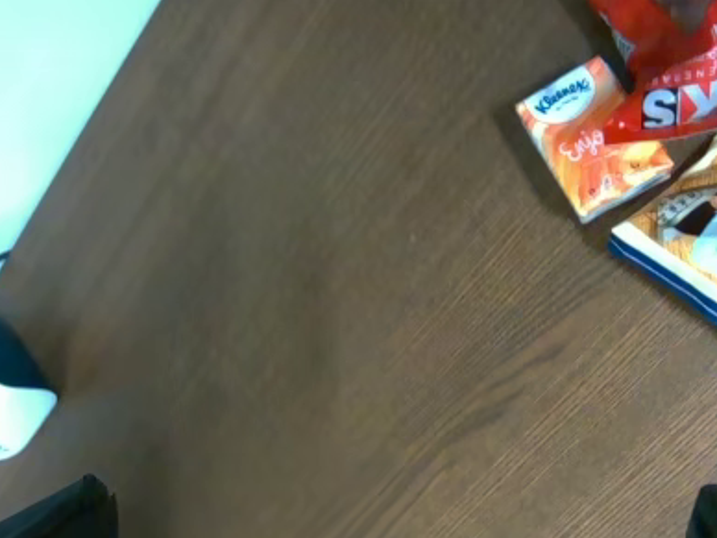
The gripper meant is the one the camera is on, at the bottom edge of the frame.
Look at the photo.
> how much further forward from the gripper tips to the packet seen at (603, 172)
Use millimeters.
237
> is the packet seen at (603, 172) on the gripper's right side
yes
